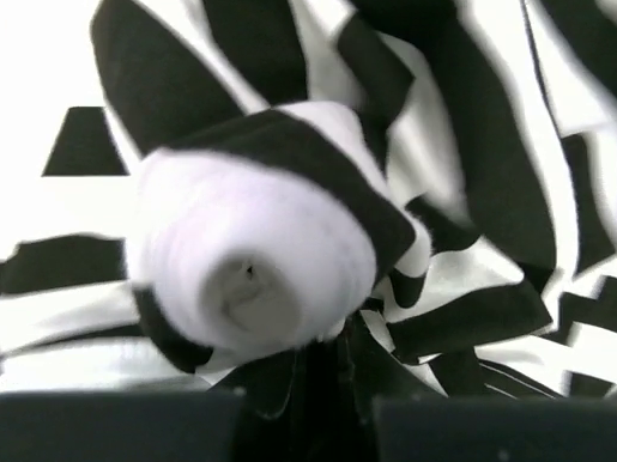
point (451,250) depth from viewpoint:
135 mm
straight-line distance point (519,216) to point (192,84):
96 mm
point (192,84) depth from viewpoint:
123 mm
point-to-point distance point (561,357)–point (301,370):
115 mm
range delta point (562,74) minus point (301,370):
35 mm
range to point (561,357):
161 mm
